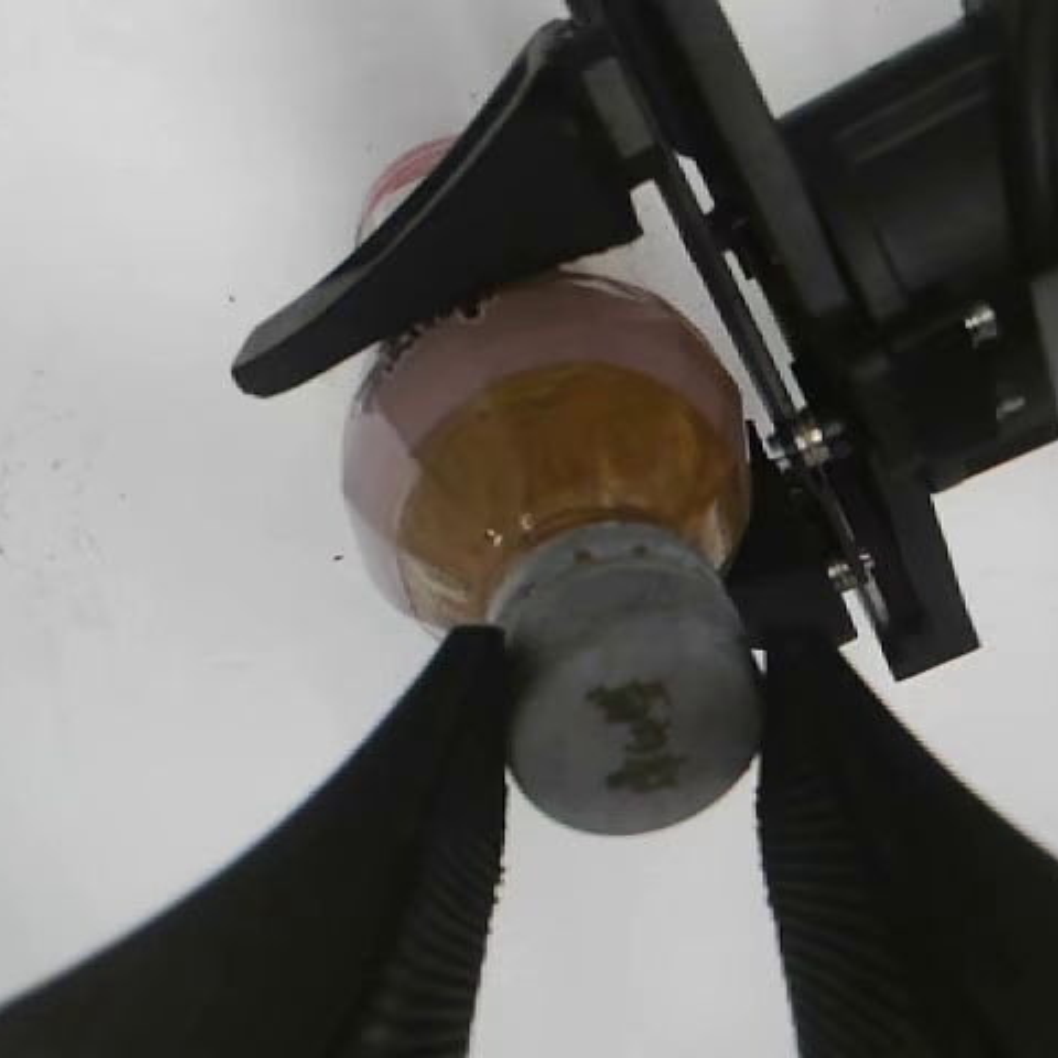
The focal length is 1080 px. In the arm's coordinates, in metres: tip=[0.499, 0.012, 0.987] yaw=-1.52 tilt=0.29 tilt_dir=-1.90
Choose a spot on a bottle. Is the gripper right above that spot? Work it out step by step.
Bottle: at (547, 450)
Going straight down, the gripper lands at: (638, 715)
Offset right in the picture ~ -0.002 m
Offset up in the picture ~ 0.017 m
Picture right, in the arm's axes = (cos(yaw), sin(yaw)) = (cos(-1.52), sin(-1.52)) = (0.051, -0.999)
Picture up, in the arm's axes = (-sin(yaw), cos(yaw)) = (0.999, 0.051)
Move = offset right * picture right + offset up * picture up = -0.002 * (0.051, -0.999) + 0.017 * (0.999, 0.051) = (0.017, 0.003) m
Goal = tip + move = (0.499, 0.012) + (0.017, 0.003) = (0.516, 0.015) m
Length of the move = sqrt(0.017**2 + 0.003**2) = 0.017 m
Lined up (within 0.02 m)? 0.017 < 0.02, so yes
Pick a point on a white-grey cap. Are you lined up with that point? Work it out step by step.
White-grey cap: at (635, 699)
Going straight down, the gripper lands at: (638, 715)
Offset right in the picture ~ -0.003 m
Offset up in the picture ~ 0.008 m
Picture right, in the arm's axes = (cos(yaw), sin(yaw)) = (cos(-1.52), sin(-1.52)) = (0.051, -0.999)
Picture up, in the arm's axes = (-sin(yaw), cos(yaw)) = (0.999, 0.051)
Move = offset right * picture right + offset up * picture up = -0.003 * (0.051, -0.999) + 0.008 * (0.999, 0.051) = (0.008, 0.003) m
Goal = tip + move = (0.499, 0.012) + (0.008, 0.003) = (0.507, 0.015) m
Length of the move = sqrt(0.008**2 + 0.003**2) = 0.009 m
Lined up (within 0.02 m)? 0.009 < 0.02, so yes
